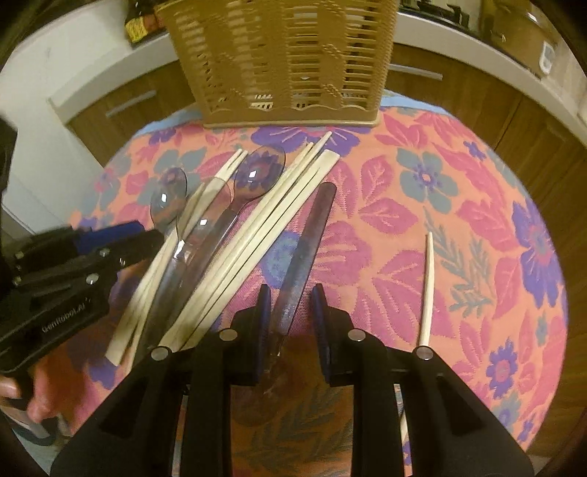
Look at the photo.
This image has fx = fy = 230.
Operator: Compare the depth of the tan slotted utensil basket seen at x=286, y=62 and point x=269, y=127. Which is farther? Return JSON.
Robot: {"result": "point x=269, y=127"}
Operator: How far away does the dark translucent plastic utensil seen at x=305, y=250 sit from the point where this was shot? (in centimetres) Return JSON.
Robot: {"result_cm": 14.0}
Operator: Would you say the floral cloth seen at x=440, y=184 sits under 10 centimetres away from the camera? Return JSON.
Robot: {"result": false}
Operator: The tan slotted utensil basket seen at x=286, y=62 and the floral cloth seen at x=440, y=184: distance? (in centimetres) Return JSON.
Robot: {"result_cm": 16.0}
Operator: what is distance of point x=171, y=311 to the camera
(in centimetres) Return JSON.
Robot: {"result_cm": 12.6}
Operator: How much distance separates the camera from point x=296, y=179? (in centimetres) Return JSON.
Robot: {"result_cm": 16.2}
